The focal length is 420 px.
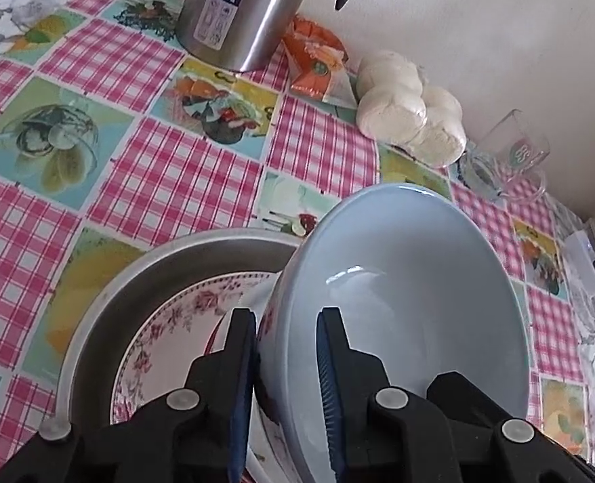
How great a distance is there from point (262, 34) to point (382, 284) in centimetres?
36.4

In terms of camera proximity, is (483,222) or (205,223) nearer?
(205,223)

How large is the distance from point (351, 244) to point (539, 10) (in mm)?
577

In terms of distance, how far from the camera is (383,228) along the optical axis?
0.466 ft

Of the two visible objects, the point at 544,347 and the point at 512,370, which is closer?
the point at 512,370

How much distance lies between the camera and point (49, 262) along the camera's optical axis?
0.248 meters

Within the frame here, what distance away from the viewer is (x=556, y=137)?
2.068 feet

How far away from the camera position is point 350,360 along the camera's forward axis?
95 mm

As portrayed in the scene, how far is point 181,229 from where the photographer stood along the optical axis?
0.312 m

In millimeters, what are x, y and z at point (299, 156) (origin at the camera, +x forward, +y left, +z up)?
(409, -2, 85)

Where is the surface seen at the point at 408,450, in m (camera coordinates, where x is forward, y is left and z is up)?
(0.065, -0.020, -0.037)

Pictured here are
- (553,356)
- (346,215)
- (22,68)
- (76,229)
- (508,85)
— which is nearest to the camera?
(346,215)

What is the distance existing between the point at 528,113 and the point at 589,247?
25.7 cm

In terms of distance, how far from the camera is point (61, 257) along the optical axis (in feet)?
0.833

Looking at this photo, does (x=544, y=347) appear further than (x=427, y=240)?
Yes

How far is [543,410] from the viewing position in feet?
1.271

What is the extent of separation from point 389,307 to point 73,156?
274 mm

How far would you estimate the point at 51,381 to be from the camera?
0.213 m

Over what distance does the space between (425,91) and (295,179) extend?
234 mm

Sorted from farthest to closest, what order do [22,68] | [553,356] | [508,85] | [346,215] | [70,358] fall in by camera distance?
[508,85]
[553,356]
[22,68]
[70,358]
[346,215]

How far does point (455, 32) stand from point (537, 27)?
0.440ft

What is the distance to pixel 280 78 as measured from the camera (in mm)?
472

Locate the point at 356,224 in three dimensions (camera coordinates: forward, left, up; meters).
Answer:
(0.137, -0.020, 0.006)
